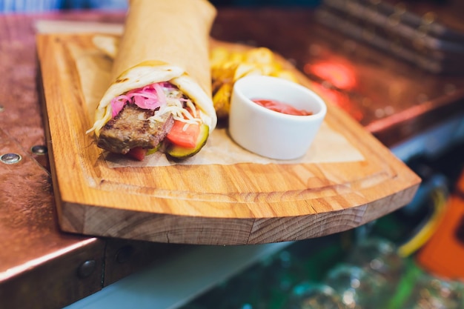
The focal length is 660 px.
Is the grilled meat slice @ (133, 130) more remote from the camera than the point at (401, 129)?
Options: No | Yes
No

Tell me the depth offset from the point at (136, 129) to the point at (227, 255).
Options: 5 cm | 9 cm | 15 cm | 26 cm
9 cm

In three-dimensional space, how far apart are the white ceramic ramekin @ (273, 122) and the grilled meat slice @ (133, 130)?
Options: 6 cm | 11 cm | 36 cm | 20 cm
11 cm

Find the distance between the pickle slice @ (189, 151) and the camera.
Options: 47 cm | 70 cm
47 cm

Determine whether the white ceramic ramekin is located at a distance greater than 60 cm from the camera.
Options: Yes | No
No

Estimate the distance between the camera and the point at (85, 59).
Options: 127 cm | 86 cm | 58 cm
58 cm

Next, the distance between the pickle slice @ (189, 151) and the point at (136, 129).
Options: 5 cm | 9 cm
5 cm

